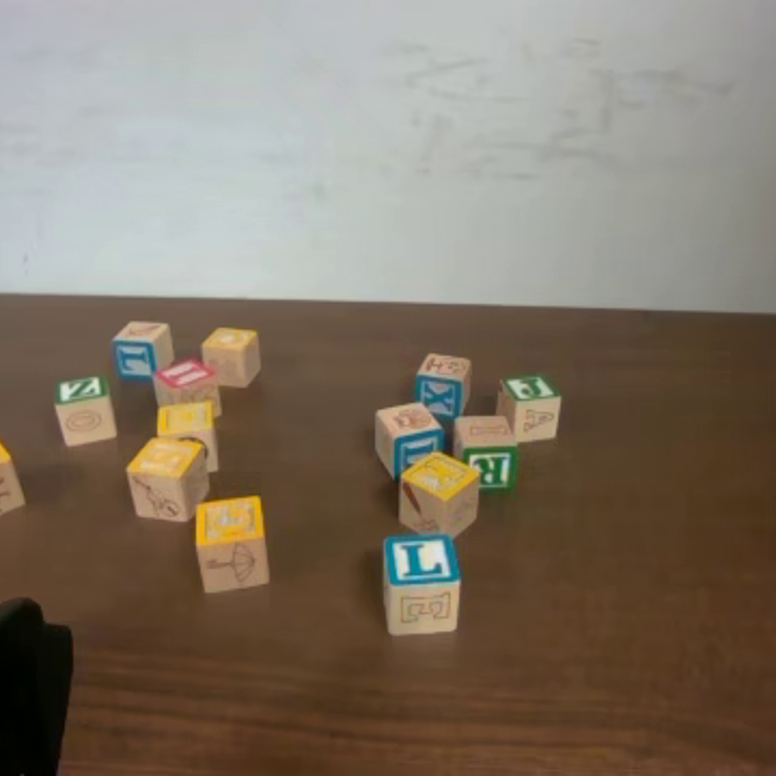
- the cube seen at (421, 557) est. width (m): 0.033
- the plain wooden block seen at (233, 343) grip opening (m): 0.040
